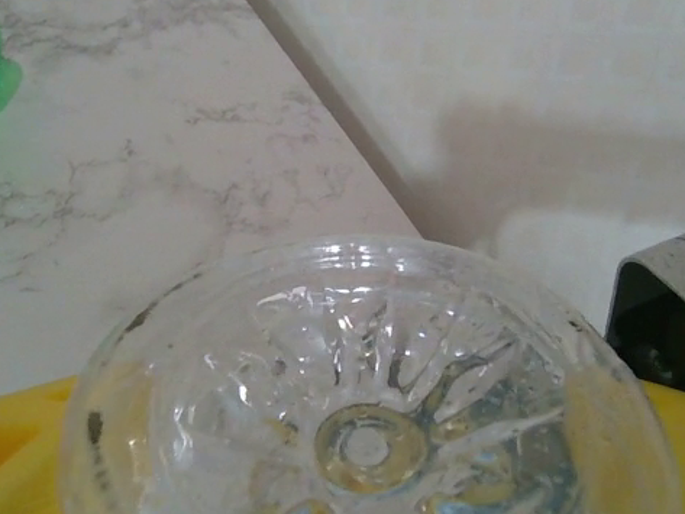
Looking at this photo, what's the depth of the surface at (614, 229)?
around 58.9cm
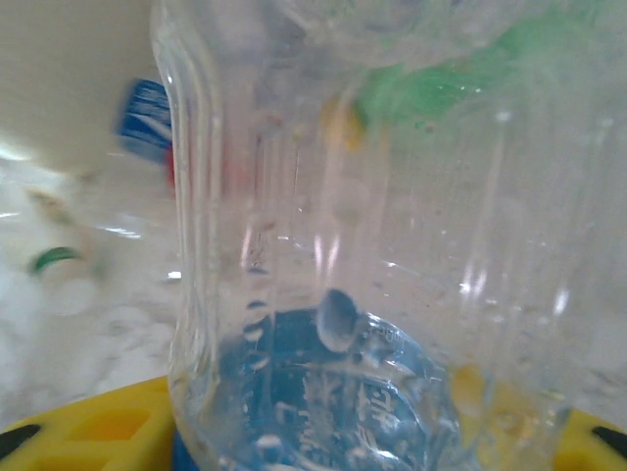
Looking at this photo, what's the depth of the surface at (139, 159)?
around 37.5cm
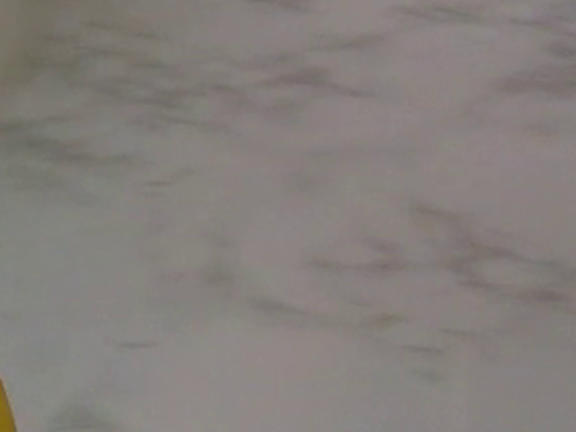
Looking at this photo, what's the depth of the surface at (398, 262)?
around 36.3cm
